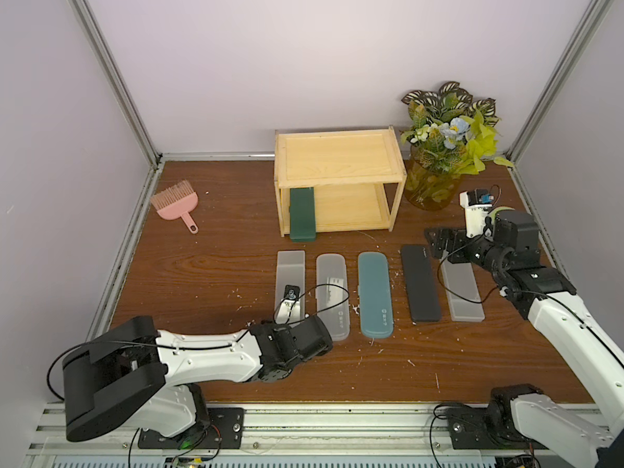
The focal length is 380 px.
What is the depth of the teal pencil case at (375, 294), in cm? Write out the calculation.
Edge pixels: (372, 251), (378, 338)
Actual size: about 21.7 cm
Apparent size = sqrt((378 - 372)^2 + (338 - 251)^2) = 87 px
Distance = focal length * actual size / apparent size = 380 * 21.7 / 87 = 94.8 cm
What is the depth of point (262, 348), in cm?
60.4
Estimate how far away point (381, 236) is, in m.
1.042
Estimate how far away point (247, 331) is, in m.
0.609
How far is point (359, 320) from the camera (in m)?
0.883
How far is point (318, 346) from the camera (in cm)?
66.8
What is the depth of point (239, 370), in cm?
56.3
